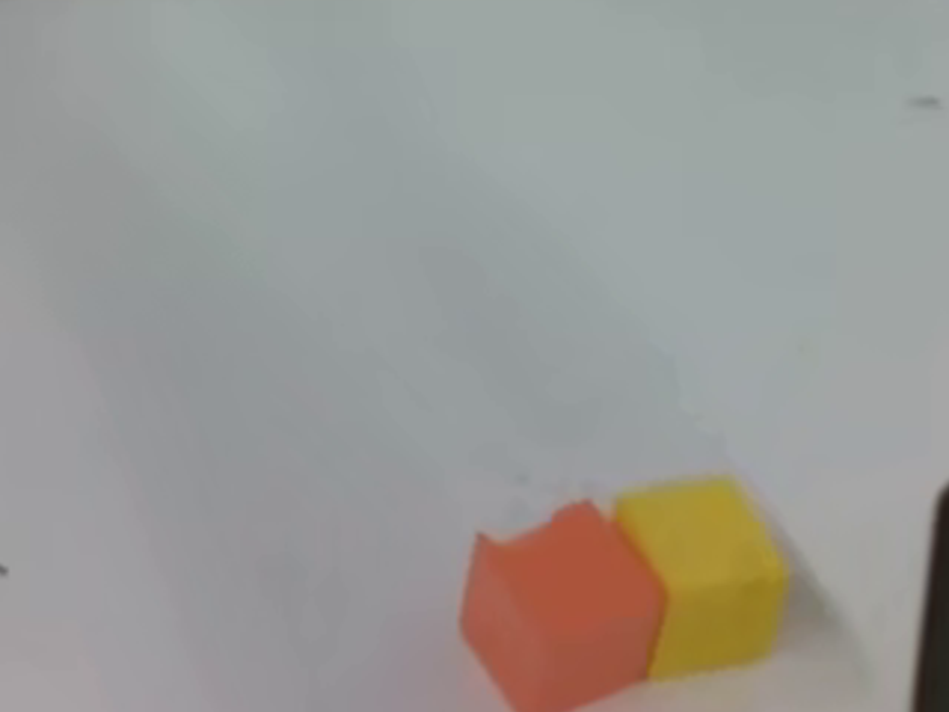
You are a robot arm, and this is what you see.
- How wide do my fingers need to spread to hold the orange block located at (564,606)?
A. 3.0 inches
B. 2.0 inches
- B
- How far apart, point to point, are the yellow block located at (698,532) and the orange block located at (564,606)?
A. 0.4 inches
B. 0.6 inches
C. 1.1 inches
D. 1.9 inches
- D
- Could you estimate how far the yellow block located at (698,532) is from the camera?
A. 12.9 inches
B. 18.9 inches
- B
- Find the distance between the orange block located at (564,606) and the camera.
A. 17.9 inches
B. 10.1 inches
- A
